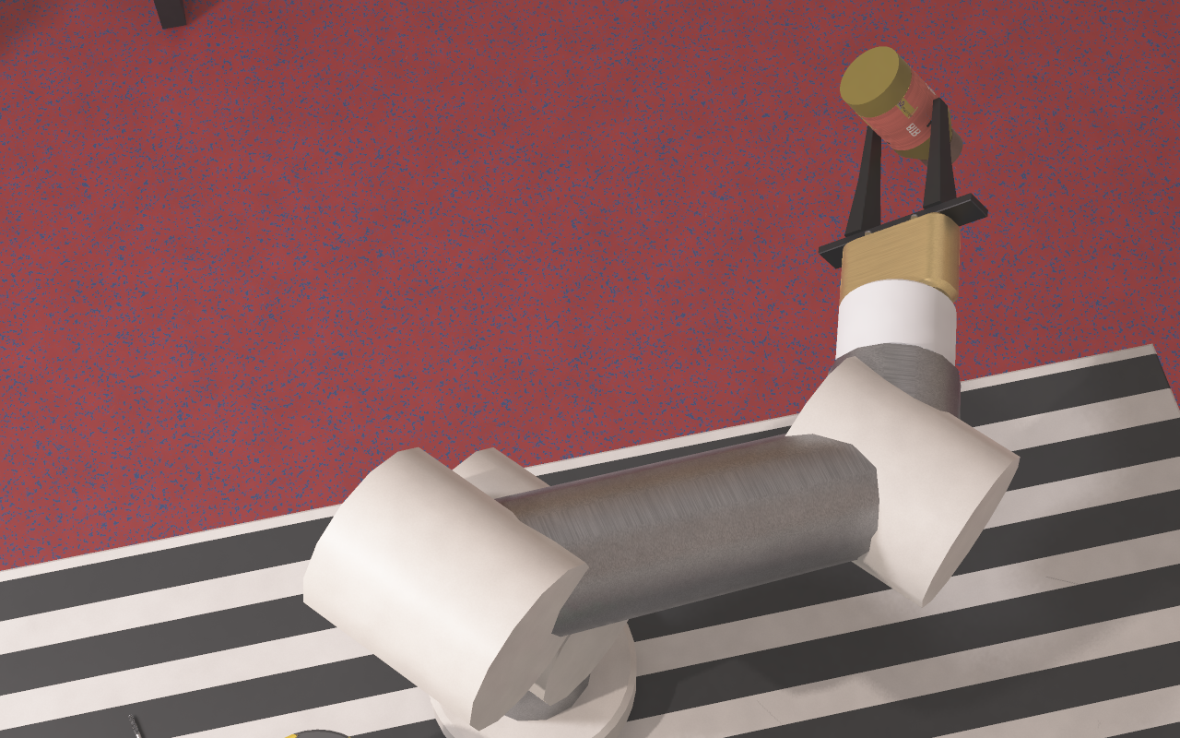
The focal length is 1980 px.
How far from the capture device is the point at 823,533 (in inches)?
43.22

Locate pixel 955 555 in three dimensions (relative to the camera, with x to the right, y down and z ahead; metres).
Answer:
(0.211, 0.108, 1.141)

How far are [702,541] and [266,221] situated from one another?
1.518m

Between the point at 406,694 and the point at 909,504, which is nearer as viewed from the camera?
the point at 909,504

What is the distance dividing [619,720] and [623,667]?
0.034m

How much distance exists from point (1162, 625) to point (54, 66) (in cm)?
177.6

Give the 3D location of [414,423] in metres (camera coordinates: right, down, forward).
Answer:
(-0.208, 0.065, 2.341)

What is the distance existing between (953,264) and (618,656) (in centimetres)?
32.6

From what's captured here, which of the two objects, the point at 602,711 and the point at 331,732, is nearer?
the point at 331,732

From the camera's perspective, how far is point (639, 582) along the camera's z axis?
104.9cm

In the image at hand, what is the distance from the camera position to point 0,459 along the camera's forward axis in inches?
91.49

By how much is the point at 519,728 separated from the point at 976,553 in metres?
0.335

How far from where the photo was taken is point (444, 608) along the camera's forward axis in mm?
987

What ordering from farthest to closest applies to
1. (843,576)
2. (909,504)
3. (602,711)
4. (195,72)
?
1. (195,72)
2. (843,576)
3. (602,711)
4. (909,504)

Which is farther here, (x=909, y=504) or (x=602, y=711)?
(x=602, y=711)

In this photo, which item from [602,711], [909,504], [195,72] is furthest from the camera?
[195,72]

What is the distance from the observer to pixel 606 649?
3.831 feet

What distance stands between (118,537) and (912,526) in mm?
1379

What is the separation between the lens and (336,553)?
100.7cm

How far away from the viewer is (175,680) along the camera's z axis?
1300 mm

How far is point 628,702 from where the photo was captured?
125.6 centimetres

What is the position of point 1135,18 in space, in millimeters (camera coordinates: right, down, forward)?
(721, -463, 2619)

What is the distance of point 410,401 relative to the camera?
235.5cm
